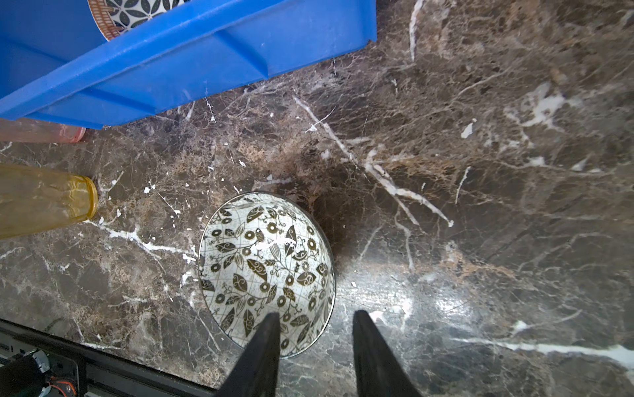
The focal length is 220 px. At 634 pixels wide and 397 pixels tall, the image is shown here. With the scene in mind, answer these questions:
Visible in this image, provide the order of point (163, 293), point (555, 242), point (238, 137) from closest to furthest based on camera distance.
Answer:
1. point (555, 242)
2. point (238, 137)
3. point (163, 293)

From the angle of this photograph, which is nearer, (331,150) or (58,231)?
(331,150)

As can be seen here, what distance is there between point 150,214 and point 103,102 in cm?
12.6

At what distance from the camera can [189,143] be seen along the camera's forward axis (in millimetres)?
257

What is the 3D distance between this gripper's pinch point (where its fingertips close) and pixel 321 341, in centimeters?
14.5

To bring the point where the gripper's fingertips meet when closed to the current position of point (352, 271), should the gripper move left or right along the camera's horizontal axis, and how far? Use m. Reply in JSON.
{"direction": "right", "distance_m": 0.034}

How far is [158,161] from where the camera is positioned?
0.274 meters

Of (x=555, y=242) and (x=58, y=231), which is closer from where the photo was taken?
(x=555, y=242)

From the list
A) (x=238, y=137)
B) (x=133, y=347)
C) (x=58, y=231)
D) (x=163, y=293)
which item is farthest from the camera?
(x=58, y=231)

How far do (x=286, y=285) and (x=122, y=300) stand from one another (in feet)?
0.867

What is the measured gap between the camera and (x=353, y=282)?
0.202m

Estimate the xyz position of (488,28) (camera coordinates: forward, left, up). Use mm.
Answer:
(162, -125, 115)

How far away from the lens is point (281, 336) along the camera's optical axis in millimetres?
178

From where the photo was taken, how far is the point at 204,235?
18.3 cm

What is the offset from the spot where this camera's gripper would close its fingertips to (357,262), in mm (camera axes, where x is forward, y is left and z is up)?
(106, -37, -4)

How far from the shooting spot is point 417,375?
0.612 ft

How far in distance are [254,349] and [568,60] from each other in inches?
9.52

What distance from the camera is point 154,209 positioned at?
10.98 inches

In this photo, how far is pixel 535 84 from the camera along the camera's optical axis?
15.4cm

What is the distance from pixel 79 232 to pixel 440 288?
48.2 centimetres

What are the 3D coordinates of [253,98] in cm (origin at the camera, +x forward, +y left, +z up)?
(22.7, 6.5, 9.4)

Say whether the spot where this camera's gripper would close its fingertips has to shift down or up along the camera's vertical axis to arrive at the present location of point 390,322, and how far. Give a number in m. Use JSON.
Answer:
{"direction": "down", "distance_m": 0.051}

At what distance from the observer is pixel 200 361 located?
264 millimetres

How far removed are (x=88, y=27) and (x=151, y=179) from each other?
7.66 inches

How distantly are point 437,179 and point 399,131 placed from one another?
0.047 m

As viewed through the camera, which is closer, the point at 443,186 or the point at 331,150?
the point at 443,186

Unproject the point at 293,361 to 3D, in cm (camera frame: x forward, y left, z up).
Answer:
(22.6, 2.4, -15.6)
